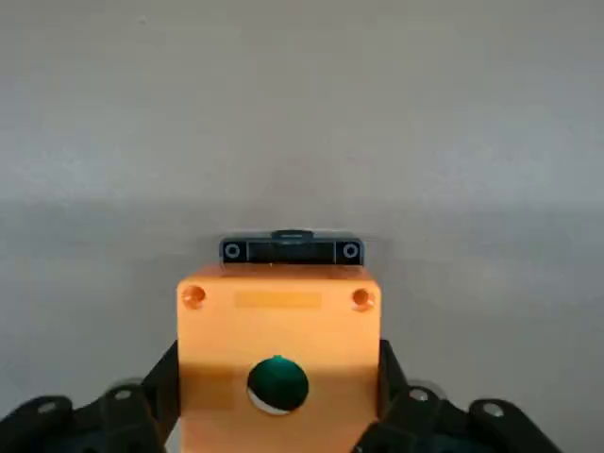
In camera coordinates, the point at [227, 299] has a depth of 0.12 m.
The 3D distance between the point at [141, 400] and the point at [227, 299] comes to 0.04 m.
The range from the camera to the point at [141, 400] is 0.10 m.
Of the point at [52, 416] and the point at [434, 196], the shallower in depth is the point at [52, 416].
